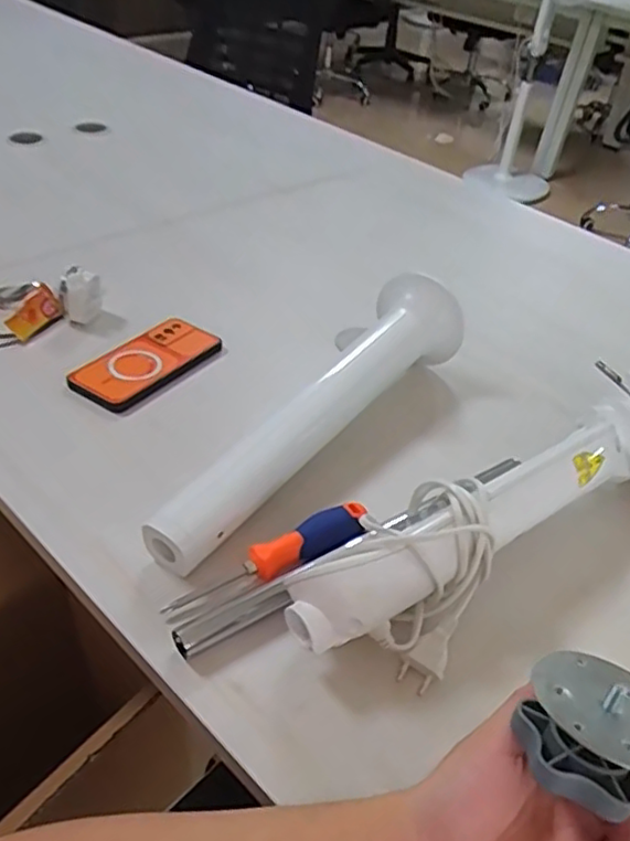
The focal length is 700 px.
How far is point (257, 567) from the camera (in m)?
0.531
